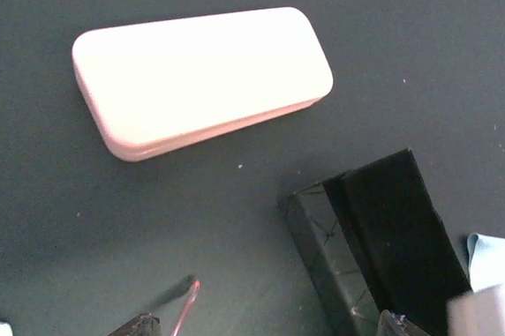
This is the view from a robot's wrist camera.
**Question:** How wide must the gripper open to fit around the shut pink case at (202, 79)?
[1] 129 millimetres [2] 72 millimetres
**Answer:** [2]

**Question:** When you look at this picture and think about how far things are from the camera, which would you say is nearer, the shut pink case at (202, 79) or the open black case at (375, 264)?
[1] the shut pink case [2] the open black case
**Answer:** [1]

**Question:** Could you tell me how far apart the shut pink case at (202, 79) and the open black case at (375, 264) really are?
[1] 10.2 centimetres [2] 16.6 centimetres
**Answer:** [2]

